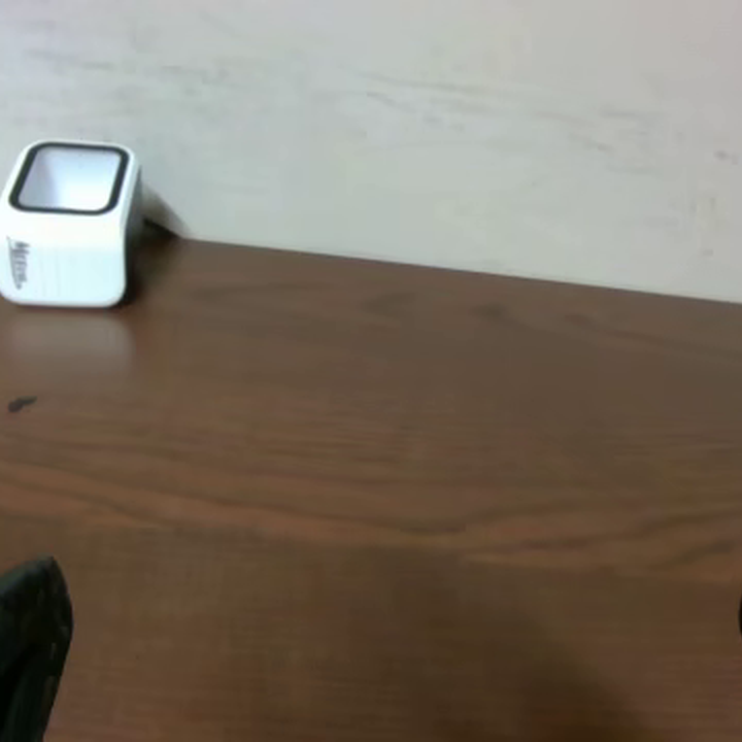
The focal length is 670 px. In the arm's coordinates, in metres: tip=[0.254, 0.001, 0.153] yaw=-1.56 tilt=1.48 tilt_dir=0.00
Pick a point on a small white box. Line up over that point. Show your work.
Small white box: at (66, 217)
Where the gripper would land: below the picture
Offset right in the picture ≈ -0.218 m
Offset up in the picture ≈ 0.375 m
Picture right, in the arm's axes = (cos(yaw), sin(yaw)) = (cos(-1.56), sin(-1.56)) = (0.011, -1.000)
Picture up, in the arm's axes = (-sin(yaw), cos(yaw)) = (1.000, 0.011)
Move = offset right * picture right + offset up * picture up = -0.218 * (0.011, -1.000) + 0.375 * (1.000, 0.011) = (0.373, 0.222) m
New position = tip + move = (0.254, 0.001) + (0.373, 0.222) = (0.627, 0.223) m
Distance to move = sqrt(0.373^2 + 0.222^2) = 0.434 m
Already lined up (within 0.02 m)? 0.434 >= 0.02, so no
